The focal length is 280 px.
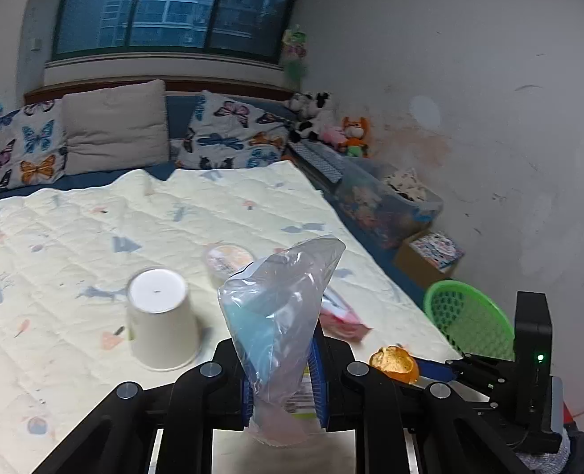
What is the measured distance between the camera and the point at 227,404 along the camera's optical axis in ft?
0.212

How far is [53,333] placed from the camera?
19.7cm

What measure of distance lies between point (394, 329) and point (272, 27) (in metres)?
2.633

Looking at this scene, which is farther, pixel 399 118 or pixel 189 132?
pixel 189 132

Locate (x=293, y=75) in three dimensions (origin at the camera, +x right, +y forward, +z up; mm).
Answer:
(26, 1944, 1305)

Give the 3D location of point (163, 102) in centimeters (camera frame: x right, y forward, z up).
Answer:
(-68.0, 123.4, 73.7)

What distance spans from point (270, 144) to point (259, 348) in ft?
5.155

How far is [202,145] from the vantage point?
1385mm

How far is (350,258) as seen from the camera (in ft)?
1.452

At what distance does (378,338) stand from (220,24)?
2.527 m

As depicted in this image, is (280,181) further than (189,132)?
No

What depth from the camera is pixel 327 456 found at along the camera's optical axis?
183 millimetres

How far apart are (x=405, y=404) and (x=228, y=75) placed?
2394mm

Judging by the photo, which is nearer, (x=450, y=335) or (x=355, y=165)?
(x=450, y=335)

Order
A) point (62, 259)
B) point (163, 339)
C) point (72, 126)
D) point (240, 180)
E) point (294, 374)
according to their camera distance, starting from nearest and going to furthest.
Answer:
point (294, 374)
point (163, 339)
point (62, 259)
point (240, 180)
point (72, 126)

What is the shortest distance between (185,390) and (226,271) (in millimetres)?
246

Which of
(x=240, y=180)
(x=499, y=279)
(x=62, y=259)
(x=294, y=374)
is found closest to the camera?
(x=294, y=374)

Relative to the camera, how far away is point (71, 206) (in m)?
0.368

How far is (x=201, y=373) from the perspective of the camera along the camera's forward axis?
0.072 metres

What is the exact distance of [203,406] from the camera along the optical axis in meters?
0.060

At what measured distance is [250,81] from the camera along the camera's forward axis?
2049 mm

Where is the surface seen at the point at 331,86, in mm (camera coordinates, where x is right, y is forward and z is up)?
(278, 1647, 1017)

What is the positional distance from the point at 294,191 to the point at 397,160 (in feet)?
3.111
